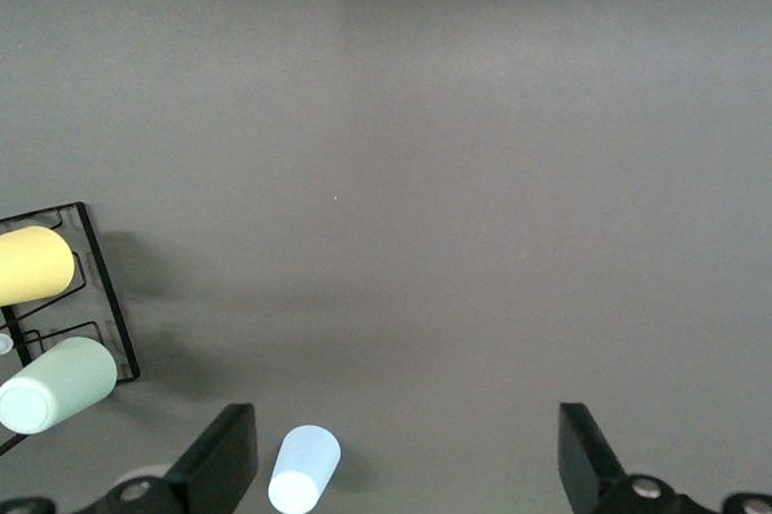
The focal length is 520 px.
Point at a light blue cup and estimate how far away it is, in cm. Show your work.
Pixel: (305, 470)
Edge pixels: (276, 459), (329, 482)
Size in the image = sqrt((329 - 276)**2 + (482 - 459)**2) = 58 px
True size ~ 6.7 cm
Distance = focal length * true size / size in the image = 520 * 6.7 / 58 = 60.1 cm
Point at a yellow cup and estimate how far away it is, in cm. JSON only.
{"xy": [34, 262], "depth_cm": 49.6}
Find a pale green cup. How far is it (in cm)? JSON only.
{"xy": [60, 385], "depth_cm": 49.2}
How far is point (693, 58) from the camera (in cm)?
55.7
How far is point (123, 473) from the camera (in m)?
0.672
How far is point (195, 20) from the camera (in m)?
0.554
